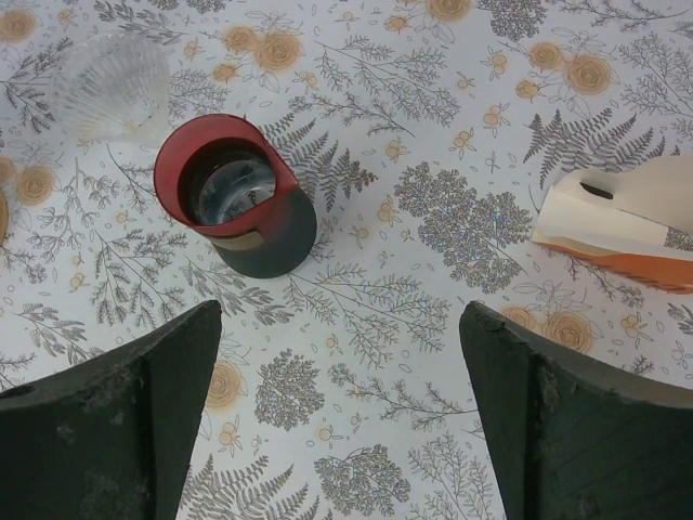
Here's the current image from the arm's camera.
Let me know the depth of the spot at (232, 427). I need it in mm. No need to be exact.

Approx. 344 mm

Let me know the depth of the spot at (674, 229). I need it in mm. No need to be exact.

Approx. 350 mm

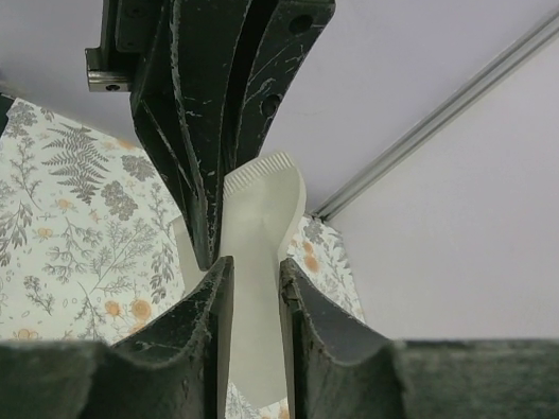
Let me know the depth of the spot at (45, 62). I need it in mm. No need to be exact.

Approx. 643 mm

Let me know the depth of the spot at (81, 224). I need it in mm. No need to be exact.

Approx. 562 mm

